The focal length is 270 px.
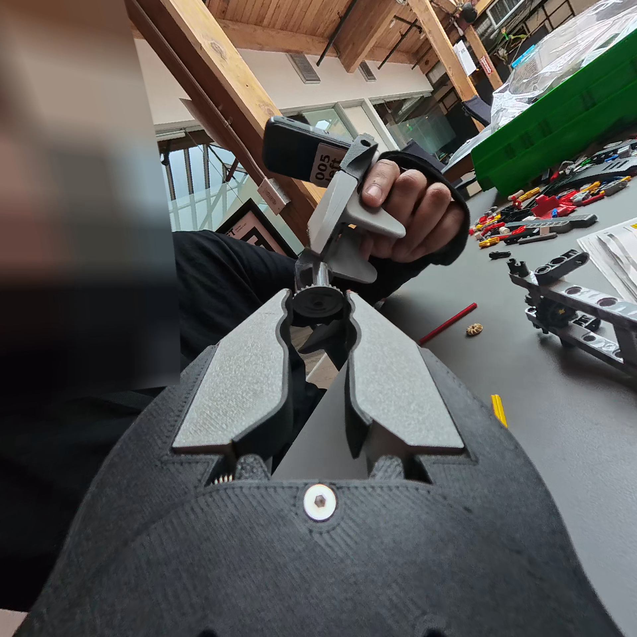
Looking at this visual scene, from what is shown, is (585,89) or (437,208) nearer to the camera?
(437,208)

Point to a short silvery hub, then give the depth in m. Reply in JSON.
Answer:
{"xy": [324, 275], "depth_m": 0.142}

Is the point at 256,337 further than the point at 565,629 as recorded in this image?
Yes

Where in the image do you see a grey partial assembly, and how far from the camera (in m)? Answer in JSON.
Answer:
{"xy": [586, 310], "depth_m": 0.124}

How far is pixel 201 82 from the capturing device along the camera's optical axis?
3.052 feet

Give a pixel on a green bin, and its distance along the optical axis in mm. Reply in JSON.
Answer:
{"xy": [558, 131], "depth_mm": 387}

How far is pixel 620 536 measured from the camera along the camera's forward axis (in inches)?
3.54

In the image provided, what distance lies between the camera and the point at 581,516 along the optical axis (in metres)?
0.10

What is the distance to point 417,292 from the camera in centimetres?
38.1

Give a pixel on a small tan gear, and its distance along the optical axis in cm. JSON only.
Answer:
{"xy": [474, 329], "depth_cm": 22.4}

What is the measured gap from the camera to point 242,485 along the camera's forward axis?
5.2 cm

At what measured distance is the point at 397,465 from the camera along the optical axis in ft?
0.19

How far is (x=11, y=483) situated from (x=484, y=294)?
1.436ft

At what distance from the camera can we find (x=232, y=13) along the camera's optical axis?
2.92m

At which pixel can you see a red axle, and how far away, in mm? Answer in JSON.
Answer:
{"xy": [448, 322], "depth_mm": 259}

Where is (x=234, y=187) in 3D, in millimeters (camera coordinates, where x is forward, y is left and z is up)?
(3708, 1167, 1816)

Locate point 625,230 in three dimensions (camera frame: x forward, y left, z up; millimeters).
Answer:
(193, -222, 63)

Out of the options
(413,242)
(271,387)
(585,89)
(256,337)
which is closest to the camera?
(271,387)

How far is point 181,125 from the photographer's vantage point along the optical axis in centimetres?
233.3

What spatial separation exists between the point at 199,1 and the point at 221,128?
1.341 feet

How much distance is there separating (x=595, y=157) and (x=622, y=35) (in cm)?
28.0

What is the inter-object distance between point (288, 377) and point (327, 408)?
0.22m
